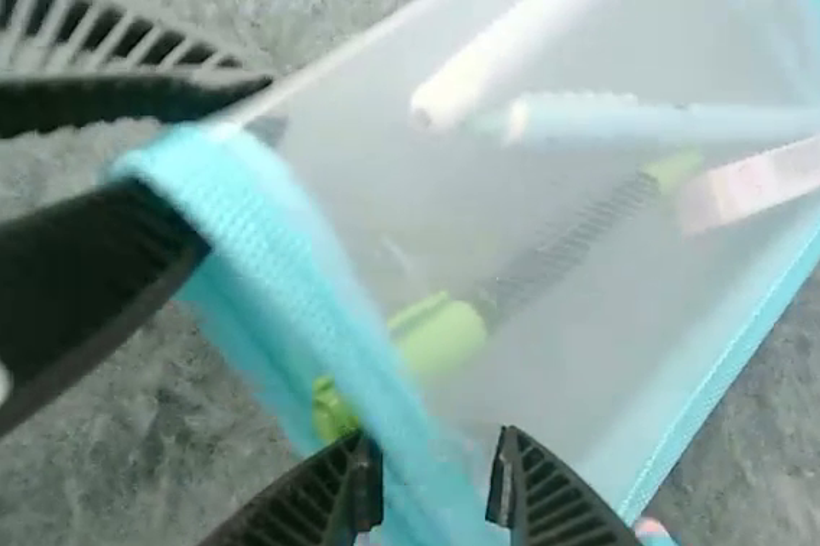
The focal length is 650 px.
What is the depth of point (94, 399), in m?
0.187
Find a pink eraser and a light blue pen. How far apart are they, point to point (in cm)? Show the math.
Pink eraser: pixel (760, 181), depth ≈ 21.8 cm
Light blue pen: pixel (644, 119), depth ≈ 20.2 cm
Gap in the image plane ≈ 4.6 cm
Depth gap = 21.8 - 20.2 = 1.6 cm
Total distance = sqrt(gap in the image plane^2 + depth gap^2) = sqrt(4.6^2 + 1.6^2) = 4.9 cm
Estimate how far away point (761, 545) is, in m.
0.218
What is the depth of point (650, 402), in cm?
20.6
